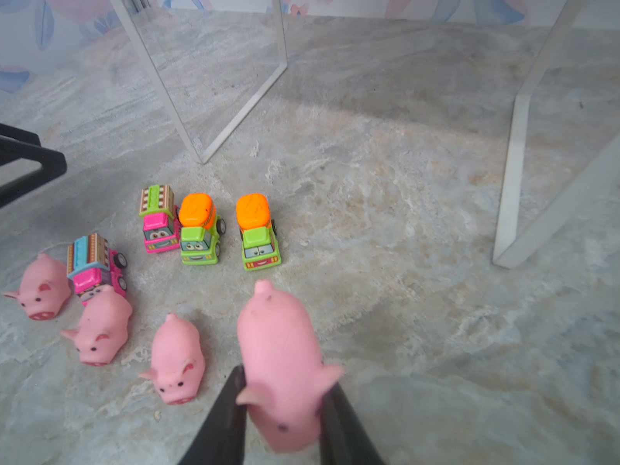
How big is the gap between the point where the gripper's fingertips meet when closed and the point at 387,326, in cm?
11.0

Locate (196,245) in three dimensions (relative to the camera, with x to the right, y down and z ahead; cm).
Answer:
(-8.9, 1.0, 19.5)

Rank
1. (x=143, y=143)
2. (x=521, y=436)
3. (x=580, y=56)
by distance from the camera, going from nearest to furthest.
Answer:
(x=521, y=436), (x=143, y=143), (x=580, y=56)

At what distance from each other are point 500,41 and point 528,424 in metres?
0.408

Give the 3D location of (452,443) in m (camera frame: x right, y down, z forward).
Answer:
(0.075, 0.107, 0.150)

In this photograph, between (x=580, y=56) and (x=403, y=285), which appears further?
(x=580, y=56)

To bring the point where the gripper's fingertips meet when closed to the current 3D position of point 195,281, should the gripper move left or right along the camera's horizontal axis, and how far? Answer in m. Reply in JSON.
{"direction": "left", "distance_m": 0.084}

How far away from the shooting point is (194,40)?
45.6 cm

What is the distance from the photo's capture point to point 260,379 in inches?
3.17

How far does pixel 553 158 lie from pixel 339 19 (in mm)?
373

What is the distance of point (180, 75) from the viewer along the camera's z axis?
1.282 feet

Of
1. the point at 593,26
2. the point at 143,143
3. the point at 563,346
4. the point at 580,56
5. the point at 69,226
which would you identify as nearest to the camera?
the point at 563,346

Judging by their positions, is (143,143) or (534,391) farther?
(143,143)

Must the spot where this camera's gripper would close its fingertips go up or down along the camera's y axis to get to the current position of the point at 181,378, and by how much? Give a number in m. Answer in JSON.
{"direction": "down", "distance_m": 0.031}

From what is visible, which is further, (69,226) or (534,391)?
(69,226)

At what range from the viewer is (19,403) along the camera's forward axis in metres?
0.162

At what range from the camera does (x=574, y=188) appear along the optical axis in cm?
13.9

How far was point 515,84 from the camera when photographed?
314 millimetres

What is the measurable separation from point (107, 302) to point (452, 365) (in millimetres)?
234

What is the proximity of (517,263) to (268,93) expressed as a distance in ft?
1.028

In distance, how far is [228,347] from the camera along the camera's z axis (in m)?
0.180

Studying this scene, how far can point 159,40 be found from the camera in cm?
47.2

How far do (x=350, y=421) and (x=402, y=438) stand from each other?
112 mm

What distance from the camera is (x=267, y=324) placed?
8.9cm

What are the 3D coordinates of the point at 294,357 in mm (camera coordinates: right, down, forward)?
(-6, 38, 84)

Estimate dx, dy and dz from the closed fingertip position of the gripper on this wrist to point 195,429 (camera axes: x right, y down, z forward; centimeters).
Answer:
(-5.9, 6.4, 6.1)

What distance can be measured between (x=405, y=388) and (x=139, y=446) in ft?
0.542
